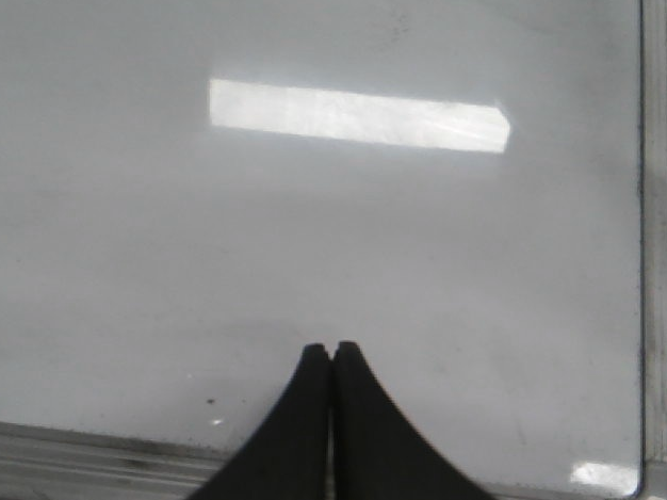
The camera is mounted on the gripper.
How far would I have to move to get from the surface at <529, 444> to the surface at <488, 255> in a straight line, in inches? 3 in
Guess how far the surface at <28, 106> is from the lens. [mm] 188 mm
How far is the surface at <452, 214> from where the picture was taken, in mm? 190 mm
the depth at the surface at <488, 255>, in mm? 189 mm
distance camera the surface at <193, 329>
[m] 0.18 m
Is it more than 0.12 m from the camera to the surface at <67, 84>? Yes
